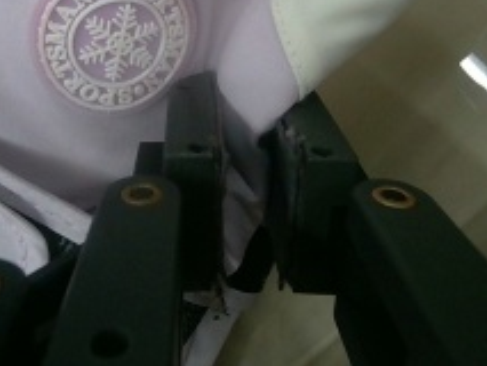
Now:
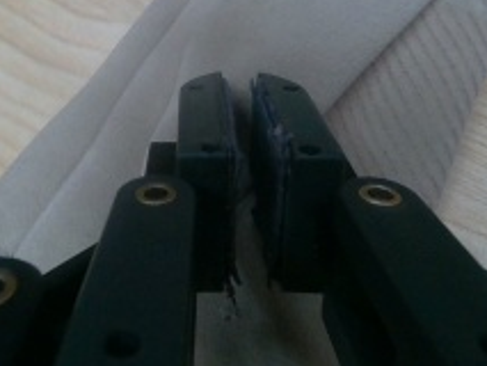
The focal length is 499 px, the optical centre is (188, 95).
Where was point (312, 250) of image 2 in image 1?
on the gripper
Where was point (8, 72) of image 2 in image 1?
out of view
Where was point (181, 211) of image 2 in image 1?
on the gripper
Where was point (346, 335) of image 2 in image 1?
on the gripper
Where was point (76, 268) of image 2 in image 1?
on the gripper
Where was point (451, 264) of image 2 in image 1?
on the gripper
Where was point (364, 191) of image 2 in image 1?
on the gripper
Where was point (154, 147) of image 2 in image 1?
on the gripper
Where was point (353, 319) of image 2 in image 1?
on the gripper
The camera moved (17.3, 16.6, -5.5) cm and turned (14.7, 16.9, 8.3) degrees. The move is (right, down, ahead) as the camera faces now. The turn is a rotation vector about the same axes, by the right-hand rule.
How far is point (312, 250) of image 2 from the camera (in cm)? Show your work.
Same point in image 1: it moves with the camera, so can't triangulate
Depth by eye ≈ 7.6 cm
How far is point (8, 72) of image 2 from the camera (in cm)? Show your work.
Same point in image 1: out of view, so can't triangulate
Depth by eye ≈ 14.1 cm
